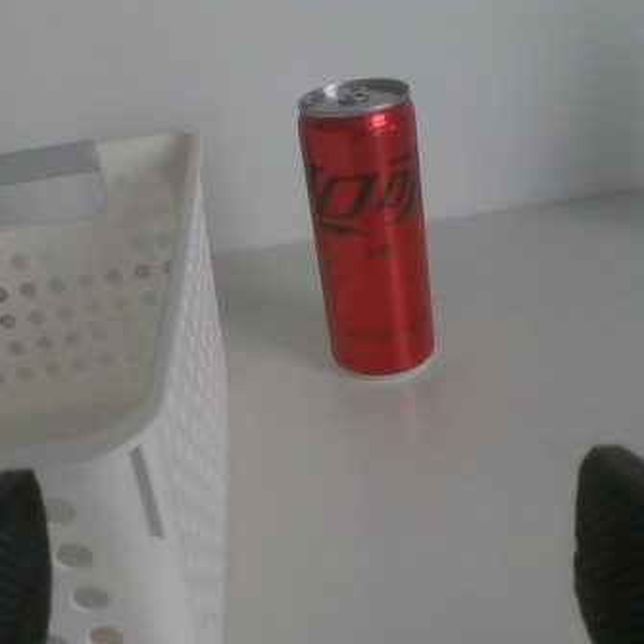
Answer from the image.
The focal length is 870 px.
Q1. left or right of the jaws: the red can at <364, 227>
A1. right

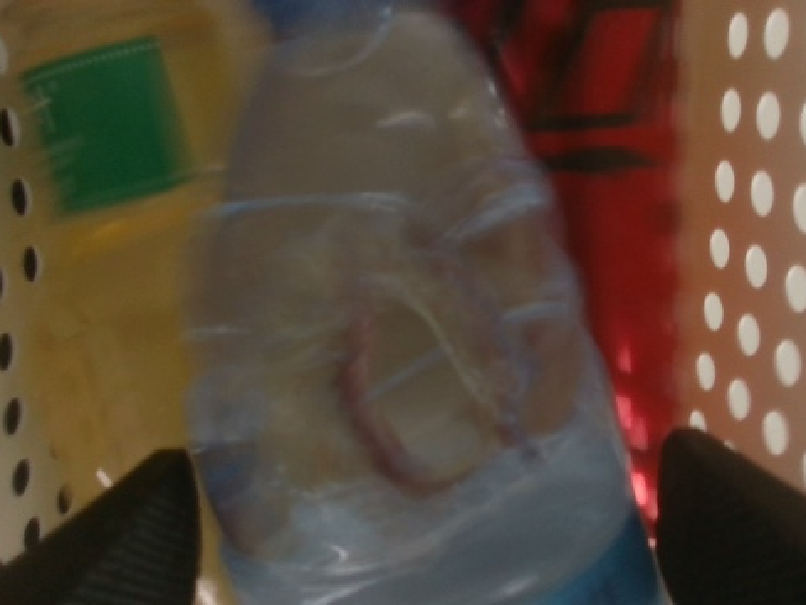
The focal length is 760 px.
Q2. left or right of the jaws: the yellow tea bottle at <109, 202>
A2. left

